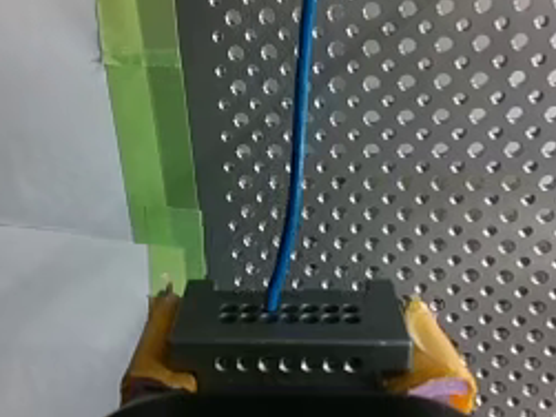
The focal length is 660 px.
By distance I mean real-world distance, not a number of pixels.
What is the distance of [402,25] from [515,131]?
88mm

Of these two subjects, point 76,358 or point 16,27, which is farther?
point 76,358

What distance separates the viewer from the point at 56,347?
1.665 ft

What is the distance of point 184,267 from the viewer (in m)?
0.454

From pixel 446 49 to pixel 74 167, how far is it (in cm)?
24.9

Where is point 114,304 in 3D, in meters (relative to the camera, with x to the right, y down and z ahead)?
(-0.118, 0.069, 0.479)

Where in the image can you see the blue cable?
(300, 109)

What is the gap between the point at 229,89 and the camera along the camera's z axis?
407 mm

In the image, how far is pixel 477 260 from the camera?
41.0 centimetres

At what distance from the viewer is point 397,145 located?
1.302 feet

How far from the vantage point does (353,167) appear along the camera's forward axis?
0.409 m

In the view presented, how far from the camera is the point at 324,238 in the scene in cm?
42.6

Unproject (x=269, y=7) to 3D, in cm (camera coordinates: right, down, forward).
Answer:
(-0.5, -11.5, 38.6)

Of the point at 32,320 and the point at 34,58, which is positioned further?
the point at 32,320

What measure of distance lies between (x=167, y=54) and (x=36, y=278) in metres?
0.198

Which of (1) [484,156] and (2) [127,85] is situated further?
(2) [127,85]

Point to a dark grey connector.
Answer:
(289, 320)

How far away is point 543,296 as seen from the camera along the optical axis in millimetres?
409

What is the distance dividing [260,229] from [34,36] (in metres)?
0.186
